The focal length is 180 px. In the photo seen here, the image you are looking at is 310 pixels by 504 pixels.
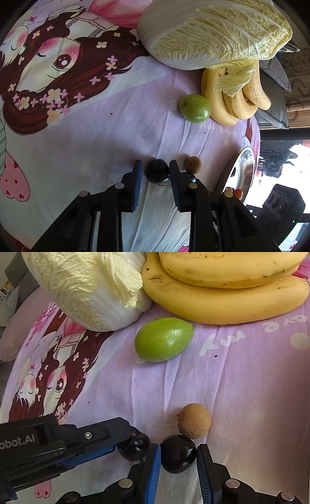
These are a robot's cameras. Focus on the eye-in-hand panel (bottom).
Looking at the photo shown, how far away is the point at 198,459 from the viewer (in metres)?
0.104

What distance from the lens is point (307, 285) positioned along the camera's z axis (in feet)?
0.389

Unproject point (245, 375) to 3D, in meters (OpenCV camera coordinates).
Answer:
(0.070, -0.003, 0.130)

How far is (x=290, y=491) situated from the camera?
0.261 feet

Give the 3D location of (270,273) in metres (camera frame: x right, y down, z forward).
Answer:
(0.087, -0.088, 0.107)

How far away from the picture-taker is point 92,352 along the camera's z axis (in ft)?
0.792

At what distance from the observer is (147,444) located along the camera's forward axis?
0.444 feet

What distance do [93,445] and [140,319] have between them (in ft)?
0.518

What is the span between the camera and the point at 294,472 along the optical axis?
8.4 centimetres

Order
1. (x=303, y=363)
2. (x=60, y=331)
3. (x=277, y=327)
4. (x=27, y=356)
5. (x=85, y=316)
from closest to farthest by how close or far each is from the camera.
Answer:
(x=303, y=363), (x=277, y=327), (x=85, y=316), (x=60, y=331), (x=27, y=356)

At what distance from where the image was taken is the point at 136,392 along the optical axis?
6.83 inches

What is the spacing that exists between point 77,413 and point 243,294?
219 millimetres

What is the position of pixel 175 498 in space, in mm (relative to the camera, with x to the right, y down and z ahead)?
(14, 92, 119)

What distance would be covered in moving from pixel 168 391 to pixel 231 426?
6.2 cm

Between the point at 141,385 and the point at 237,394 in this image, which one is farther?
the point at 141,385

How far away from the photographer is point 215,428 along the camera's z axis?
0.415 feet

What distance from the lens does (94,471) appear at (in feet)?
0.538

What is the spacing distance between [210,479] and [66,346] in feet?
0.966

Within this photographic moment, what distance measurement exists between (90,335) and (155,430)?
186 millimetres

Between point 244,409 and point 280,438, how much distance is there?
0.035 m

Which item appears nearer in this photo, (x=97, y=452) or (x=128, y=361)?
(x=97, y=452)

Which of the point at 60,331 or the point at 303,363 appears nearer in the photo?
the point at 303,363

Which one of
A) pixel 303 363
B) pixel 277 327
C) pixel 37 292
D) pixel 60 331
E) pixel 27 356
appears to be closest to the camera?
pixel 303 363
